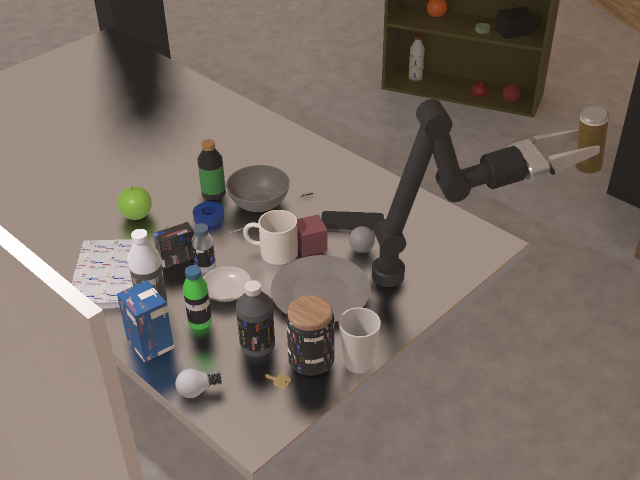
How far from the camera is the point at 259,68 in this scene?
3878mm

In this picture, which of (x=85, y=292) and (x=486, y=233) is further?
(x=486, y=233)

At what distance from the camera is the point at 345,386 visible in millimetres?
1578

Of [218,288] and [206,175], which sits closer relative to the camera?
[218,288]

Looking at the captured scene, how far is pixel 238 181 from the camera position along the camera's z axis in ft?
6.635

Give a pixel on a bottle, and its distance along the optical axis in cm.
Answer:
(255, 321), 157.8 cm

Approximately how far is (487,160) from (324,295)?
16.78 inches

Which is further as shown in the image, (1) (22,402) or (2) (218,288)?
(2) (218,288)

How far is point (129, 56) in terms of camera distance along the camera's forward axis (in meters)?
2.584

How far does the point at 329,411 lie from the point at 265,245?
431mm

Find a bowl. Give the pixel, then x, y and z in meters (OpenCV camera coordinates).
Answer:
(258, 187), at (-0.146, -0.125, 2.041)

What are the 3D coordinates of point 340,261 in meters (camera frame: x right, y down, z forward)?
(0.044, 0.046, 1.825)

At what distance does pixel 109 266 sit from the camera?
1819 millimetres

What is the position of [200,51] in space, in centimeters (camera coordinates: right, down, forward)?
(-55.8, -88.1, 401.2)

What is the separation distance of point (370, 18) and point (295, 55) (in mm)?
526

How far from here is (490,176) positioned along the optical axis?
1647 millimetres

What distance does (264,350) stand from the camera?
5.356ft

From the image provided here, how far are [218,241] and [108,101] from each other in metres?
0.712

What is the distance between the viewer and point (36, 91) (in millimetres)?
2428
